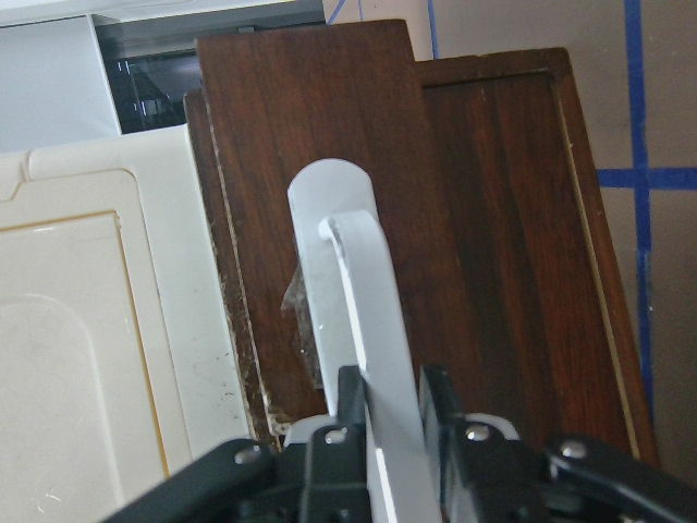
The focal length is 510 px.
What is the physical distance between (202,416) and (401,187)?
0.14 m

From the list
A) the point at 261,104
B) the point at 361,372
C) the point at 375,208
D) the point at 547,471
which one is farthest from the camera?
the point at 261,104

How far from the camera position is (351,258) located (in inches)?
5.99

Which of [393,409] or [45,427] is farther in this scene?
[45,427]

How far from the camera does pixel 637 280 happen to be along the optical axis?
10.04 inches

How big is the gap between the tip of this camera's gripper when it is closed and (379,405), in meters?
0.02

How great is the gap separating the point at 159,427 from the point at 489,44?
0.31m

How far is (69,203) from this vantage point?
0.781 ft

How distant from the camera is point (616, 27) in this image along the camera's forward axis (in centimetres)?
23.5

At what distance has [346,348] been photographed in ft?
0.56

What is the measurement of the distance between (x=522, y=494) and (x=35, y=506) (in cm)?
24.0

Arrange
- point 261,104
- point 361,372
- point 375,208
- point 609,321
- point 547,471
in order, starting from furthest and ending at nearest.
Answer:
point 609,321 → point 261,104 → point 375,208 → point 361,372 → point 547,471

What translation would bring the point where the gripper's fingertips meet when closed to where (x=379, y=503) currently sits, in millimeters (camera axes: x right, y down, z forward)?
(-4, 40, 5)

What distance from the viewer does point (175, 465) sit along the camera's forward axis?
0.24 meters

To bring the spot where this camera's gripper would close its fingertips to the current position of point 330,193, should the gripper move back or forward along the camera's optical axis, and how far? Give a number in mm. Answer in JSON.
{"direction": "forward", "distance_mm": 20}

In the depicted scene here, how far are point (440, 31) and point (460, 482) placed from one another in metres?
0.39

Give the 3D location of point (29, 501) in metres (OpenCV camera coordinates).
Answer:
(-0.149, 0.110, 0.230)

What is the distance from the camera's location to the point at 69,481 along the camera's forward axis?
233 mm

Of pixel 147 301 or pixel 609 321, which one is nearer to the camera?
pixel 147 301

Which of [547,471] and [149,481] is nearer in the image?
[547,471]

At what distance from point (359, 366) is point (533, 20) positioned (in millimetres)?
249

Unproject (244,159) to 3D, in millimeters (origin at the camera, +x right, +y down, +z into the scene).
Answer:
(-50, -44, 225)

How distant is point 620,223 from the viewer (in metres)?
0.26

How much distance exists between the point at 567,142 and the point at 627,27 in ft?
0.19

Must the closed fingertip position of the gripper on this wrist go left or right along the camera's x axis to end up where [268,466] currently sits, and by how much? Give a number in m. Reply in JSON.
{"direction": "left", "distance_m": 0.030}

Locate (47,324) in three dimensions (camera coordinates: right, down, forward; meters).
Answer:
(-0.143, 0.030, 0.234)

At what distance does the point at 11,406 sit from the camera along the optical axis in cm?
23.1
